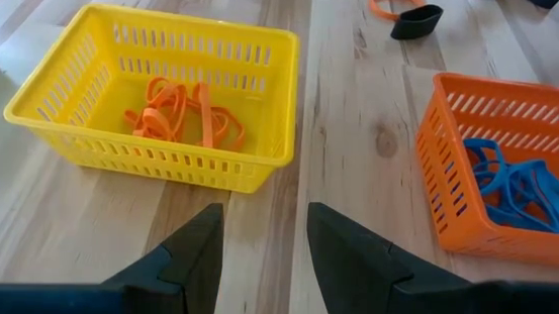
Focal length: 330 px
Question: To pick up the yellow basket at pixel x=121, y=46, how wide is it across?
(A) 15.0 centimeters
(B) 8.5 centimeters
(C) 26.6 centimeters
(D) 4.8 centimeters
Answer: A

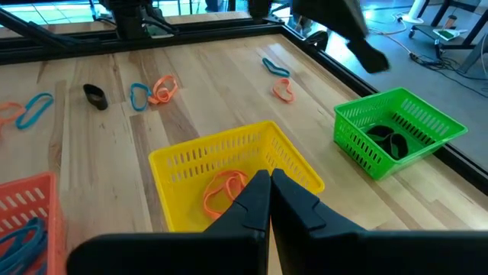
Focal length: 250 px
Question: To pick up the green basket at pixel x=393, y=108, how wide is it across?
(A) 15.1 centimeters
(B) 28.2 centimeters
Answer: A

